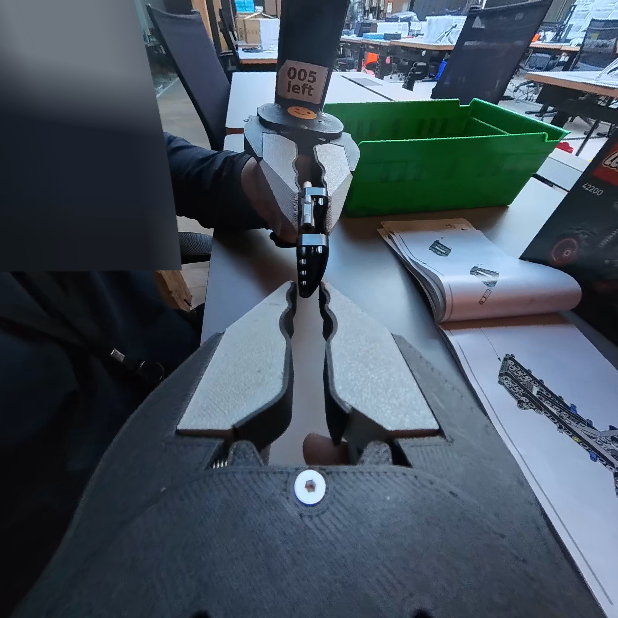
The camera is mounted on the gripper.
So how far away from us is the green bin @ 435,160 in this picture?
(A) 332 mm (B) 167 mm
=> A
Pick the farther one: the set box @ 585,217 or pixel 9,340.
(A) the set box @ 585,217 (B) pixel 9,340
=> A
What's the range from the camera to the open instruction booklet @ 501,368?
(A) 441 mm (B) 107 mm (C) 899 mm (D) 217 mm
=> D
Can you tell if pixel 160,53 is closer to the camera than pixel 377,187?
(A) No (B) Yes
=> A
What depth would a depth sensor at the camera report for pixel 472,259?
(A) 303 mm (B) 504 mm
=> A
